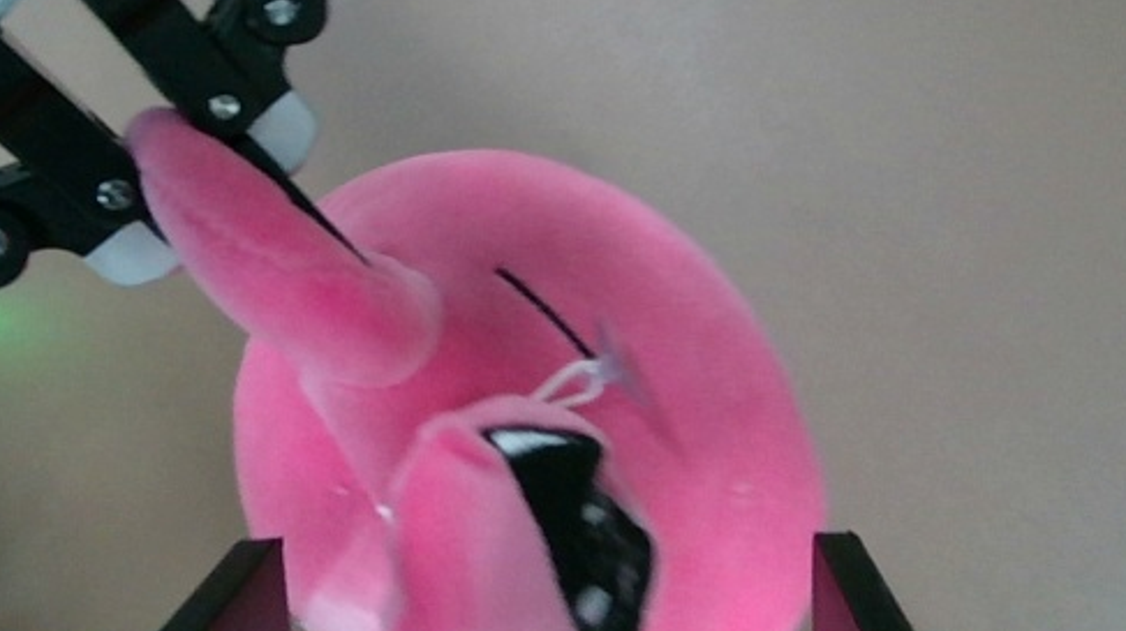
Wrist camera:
- The pink toy near (528, 465) stays where it is. Does the ear near (359, 324) need to be moved left or right to reach it?
- Right.
- Is the width of the ear near (359, 324) too great for fingers that open to 2 in? Return a boolean.
- False
- Image-space vertical direction needed to move the pink toy near (528, 465) onto the ear near (359, 324): up or down?
- Up.
